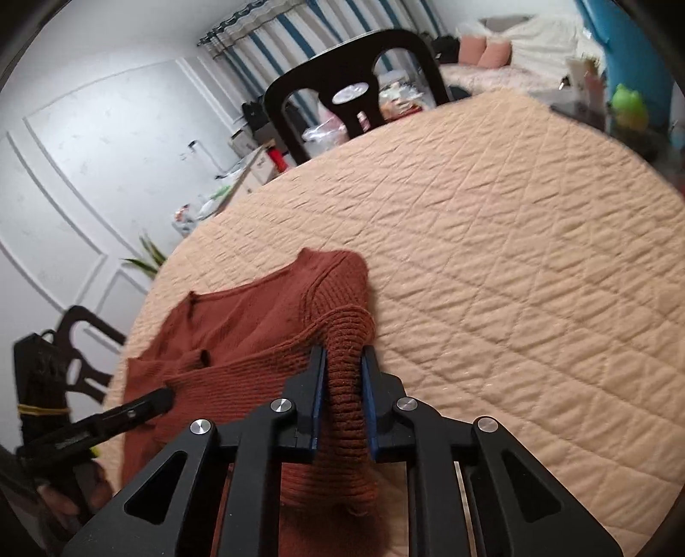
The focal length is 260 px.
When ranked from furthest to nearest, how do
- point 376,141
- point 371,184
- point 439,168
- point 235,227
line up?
point 235,227
point 376,141
point 371,184
point 439,168

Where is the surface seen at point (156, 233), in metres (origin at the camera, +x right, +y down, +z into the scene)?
(-1.315, -0.387, 1.520)

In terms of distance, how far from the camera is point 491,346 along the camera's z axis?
120mm

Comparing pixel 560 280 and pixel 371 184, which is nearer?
pixel 560 280

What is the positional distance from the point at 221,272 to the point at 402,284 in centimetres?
25.5

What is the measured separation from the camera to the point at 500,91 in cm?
29.8

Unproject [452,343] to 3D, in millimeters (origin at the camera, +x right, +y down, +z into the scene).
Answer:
(61, 31, 133)

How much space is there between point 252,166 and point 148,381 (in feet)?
8.395

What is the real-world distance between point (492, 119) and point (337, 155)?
24.1cm

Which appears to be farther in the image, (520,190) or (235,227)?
(235,227)

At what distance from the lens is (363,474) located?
0.087 m

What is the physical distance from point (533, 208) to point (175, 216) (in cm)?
193.2

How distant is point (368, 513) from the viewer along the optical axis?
0.302 ft

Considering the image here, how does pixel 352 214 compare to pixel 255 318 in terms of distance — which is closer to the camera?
pixel 255 318

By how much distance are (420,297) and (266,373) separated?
10.7 cm

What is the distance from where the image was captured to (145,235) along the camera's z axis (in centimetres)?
143.2

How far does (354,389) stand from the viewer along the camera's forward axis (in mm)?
106

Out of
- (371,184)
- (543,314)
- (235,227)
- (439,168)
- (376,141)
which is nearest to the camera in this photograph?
(543,314)

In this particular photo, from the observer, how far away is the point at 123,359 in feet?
1.196

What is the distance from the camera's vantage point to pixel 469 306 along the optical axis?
14.0 centimetres

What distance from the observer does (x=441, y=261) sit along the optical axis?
0.556 feet

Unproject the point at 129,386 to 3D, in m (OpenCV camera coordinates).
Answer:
(-0.280, 0.131, 0.247)

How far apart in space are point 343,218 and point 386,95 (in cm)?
138.6
